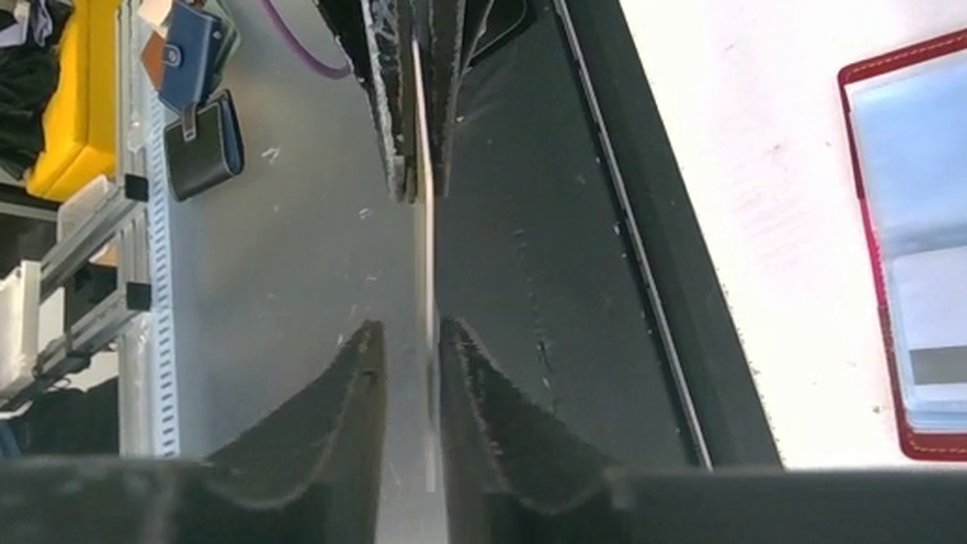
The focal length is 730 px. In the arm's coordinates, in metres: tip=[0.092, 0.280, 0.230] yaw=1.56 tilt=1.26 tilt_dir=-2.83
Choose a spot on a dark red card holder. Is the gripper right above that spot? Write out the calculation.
Dark red card holder: pixel (945, 448)
Spot straight below the gripper: (791, 380)
Gap right in the picture ≈ 0.051 m
Gap up in the picture ≈ -0.025 m
Picture right, in the arm's axes = (cos(yaw), sin(yaw)) = (cos(1.56), sin(1.56)) = (0.011, 1.000)
Picture up, in the arm's axes = (-sin(yaw), cos(yaw)) = (-1.000, 0.011)
Move = gap right * picture right + gap up * picture up = 0.051 * (0.011, 1.000) + (-0.025) * (-1.000, 0.011) = (0.026, 0.051) m
Goal = tip + move = (0.092, 0.280) + (0.026, 0.051) = (0.118, 0.331) m
Length of the move = sqrt(0.026^2 + 0.051^2) = 0.057 m
Lined up (within 0.02 m)? 0.057 >= 0.02, so no
